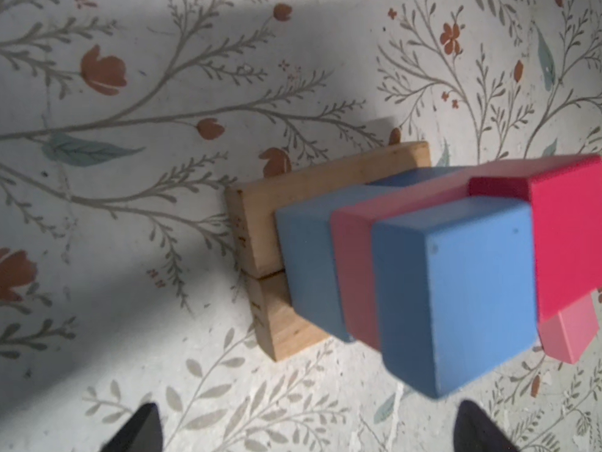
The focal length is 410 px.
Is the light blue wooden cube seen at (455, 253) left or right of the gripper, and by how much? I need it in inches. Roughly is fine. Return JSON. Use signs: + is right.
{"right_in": 1}

